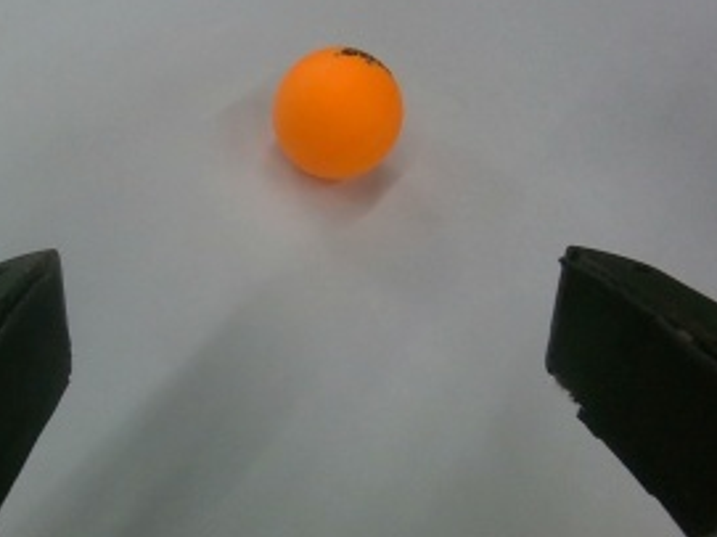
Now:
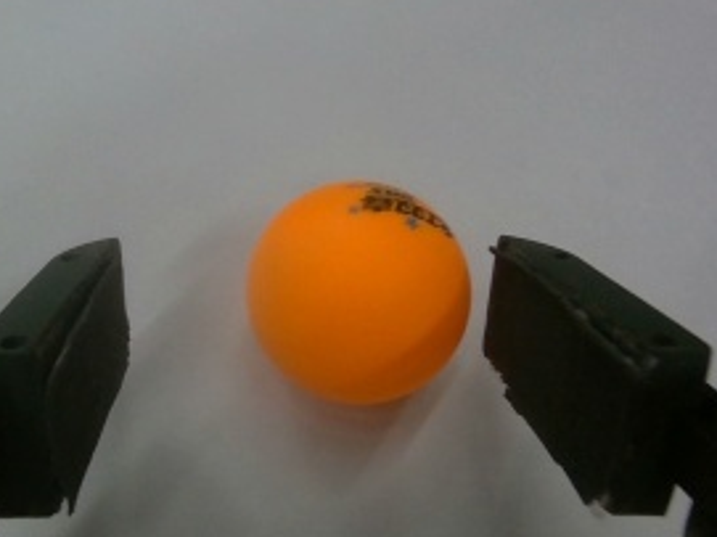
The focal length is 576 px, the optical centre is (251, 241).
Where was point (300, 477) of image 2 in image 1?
[303, 227]
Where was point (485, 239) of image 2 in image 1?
[420, 111]
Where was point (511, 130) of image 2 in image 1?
[442, 49]
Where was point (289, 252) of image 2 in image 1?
[300, 81]
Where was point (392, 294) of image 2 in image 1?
[358, 100]
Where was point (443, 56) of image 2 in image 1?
[397, 0]
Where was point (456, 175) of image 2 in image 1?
[403, 74]
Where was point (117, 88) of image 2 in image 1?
[172, 11]
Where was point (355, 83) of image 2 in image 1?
[336, 15]
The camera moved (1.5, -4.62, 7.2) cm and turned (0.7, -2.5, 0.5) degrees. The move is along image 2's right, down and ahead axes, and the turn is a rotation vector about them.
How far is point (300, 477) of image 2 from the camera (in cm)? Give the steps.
In image 1: (303, 227)
Lens distortion: small
Without the rotation = (303, 227) rotated by (-0.7, 2.5, -0.5) degrees = (328, 233)
Parallax in y = 233 - 477 = -244 px
Pixels from centre = 233 - 241 = -8 px
Depth = (focal length × move down - pixels from centre × move ahead) / parallax = (576 × (-4.62) - (-8) × 7.2) / (-244) = (-2661.12 - (-57.6)) / (-244) = -2603.52 / (-244) = 10.7 cm
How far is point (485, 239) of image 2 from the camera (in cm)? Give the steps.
In image 1: (420, 111)
Lens distortion: small
Without the rotation = (420, 111) rotated by (-0.7, 2.5, -0.5) degrees = (446, 115)
Parallax in y = 115 - 239 = -124 px
Pixels from centre = 115 - 241 = -126 px
Depth = (focal length × move down - pixels from centre × move ahead) / parallax = (576 × (-4.62) - (-126) × 7.2) / (-124) = (-2661.12 - (-907.2)) / (-124) = -1753.92 / (-124) = 14.1 cm
